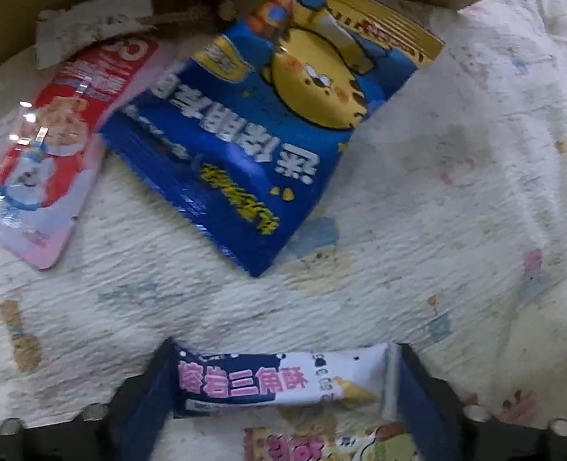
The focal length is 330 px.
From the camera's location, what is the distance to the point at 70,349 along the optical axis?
93 millimetres

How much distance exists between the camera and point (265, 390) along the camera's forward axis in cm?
9.3

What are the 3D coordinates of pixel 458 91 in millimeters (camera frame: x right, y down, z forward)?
(83, -68, 130)

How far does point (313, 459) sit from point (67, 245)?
0.119m

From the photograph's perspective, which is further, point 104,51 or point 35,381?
point 104,51

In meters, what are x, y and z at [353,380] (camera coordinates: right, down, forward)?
(0.024, 0.050, 0.100)

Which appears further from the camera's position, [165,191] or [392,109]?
[392,109]

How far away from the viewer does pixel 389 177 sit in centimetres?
11.8

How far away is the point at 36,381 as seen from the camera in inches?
3.45

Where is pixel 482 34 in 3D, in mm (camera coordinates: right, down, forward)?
(114, -118, 139)

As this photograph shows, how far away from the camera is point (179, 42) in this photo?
0.382ft

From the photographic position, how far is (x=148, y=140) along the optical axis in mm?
100

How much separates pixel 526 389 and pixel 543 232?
77 mm

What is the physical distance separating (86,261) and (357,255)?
9.5cm

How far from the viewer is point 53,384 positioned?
0.292 ft

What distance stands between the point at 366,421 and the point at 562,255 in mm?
125

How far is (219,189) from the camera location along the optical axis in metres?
0.104

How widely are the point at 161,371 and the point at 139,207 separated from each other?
0.055m

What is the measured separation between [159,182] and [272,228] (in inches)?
1.60

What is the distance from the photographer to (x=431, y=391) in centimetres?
7.5
